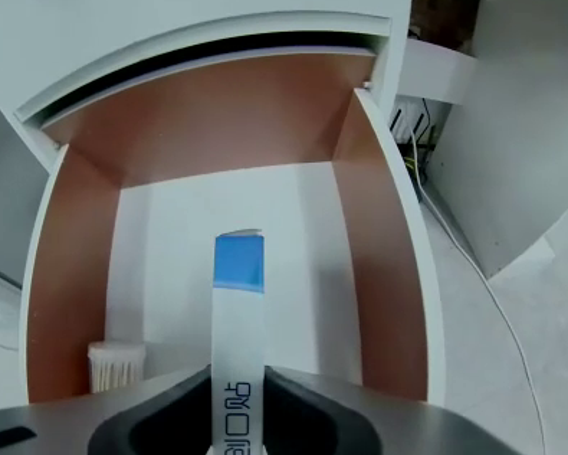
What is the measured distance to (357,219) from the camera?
18.9cm

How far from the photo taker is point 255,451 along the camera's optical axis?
0.069 m

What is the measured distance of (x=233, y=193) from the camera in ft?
0.716

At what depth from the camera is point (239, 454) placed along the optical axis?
6.7 cm

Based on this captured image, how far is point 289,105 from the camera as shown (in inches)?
6.72

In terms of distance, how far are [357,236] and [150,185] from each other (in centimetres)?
22.1

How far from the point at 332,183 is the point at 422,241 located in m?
0.131

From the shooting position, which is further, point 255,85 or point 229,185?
point 229,185

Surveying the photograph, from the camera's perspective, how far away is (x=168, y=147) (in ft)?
0.599

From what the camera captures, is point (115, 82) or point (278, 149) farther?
point (278, 149)

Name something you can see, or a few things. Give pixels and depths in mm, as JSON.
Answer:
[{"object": "ribbed tub", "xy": [115, 366], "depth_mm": 114}]

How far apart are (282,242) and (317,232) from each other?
0.113 feet

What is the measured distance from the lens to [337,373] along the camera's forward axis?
0.543ft

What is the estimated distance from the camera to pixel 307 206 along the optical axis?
0.220m

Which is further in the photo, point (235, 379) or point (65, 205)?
point (65, 205)

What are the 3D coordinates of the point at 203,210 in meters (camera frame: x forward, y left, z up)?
(0.209, 0.080, 0.018)

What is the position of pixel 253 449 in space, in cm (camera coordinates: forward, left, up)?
(6.9, 0.8, -10.0)

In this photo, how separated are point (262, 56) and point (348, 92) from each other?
0.074 m
